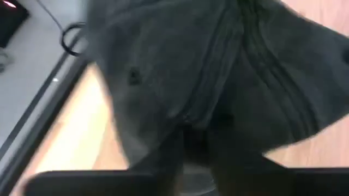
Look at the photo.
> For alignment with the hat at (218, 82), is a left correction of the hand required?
no
